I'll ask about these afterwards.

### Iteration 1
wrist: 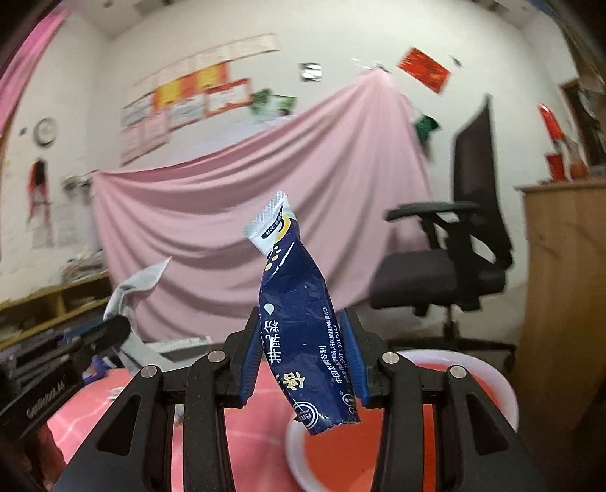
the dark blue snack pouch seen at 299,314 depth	11 centimeters.

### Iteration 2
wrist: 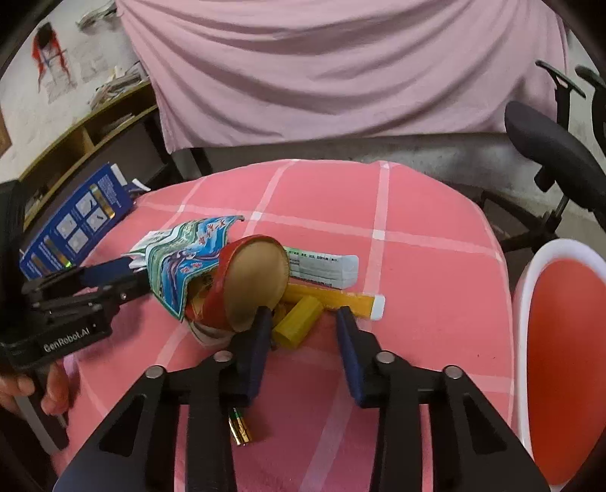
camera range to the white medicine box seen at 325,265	14 centimeters.

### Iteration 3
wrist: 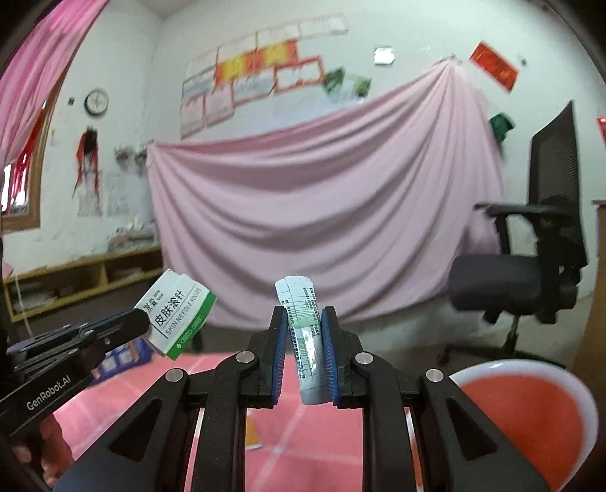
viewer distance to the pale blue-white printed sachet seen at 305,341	11 centimeters.
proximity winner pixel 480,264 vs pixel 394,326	Pixel 480,264.
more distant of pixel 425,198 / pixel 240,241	Pixel 240,241.
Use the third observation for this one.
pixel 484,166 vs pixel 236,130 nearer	Pixel 484,166.
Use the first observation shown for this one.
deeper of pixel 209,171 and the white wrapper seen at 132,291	Pixel 209,171.
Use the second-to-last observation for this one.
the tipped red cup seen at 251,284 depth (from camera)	11 centimeters.
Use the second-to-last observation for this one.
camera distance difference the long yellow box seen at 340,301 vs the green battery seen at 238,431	4 centimeters.
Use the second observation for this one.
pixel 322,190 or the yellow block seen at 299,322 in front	The yellow block seen at 299,322.
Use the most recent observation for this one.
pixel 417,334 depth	102 centimeters.
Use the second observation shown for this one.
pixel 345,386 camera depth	10 centimeters.
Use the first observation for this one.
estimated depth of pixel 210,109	105 centimeters.
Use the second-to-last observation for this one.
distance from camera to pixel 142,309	14 centimeters.
